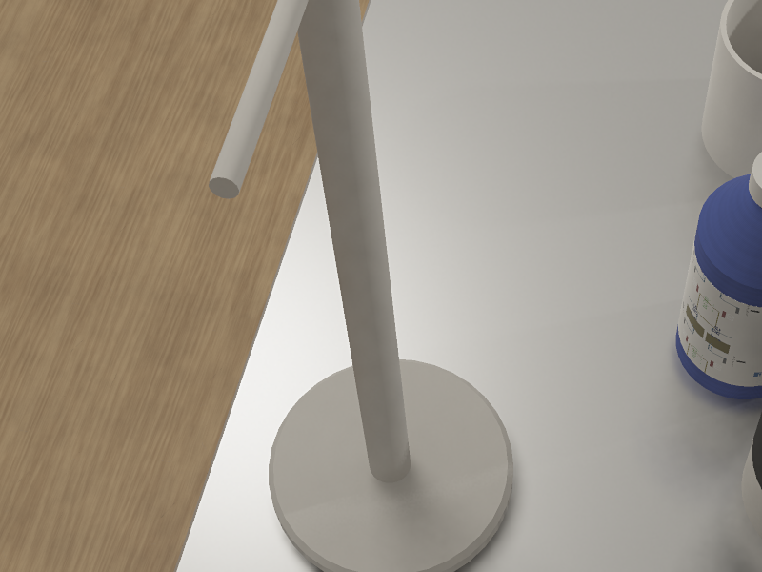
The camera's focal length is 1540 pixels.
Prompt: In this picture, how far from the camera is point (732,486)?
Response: Its depth is about 0.804 m.

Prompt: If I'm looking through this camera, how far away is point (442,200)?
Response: It's about 0.911 m away.

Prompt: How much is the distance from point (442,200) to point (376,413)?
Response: Close to 0.211 m.

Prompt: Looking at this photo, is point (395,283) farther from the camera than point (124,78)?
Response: No

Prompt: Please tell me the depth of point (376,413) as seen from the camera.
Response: It's about 0.735 m away.

